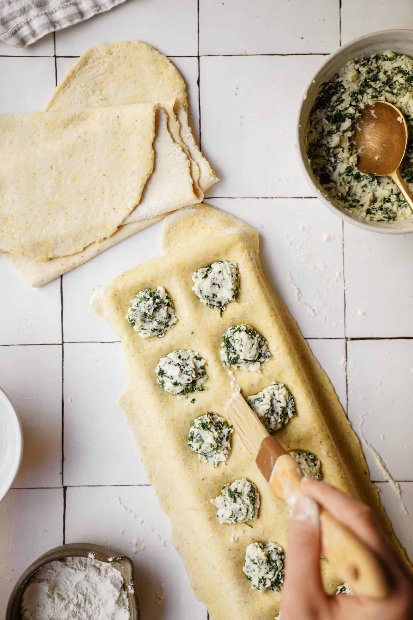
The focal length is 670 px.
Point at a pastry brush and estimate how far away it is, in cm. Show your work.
Location: (289, 492)
Edge pixels: (229, 400), (382, 598)
Size in pixels = sqrt((382 - 229)^2 + (598 - 400)^2) = 250 px
Actual size ≈ 15.2 cm
Distance = focal length * actual size / size in pixels = 670 * 15.2 / 250 = 40.7 cm
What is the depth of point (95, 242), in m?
0.56
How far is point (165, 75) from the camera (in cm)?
55.7
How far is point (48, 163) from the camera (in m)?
0.55
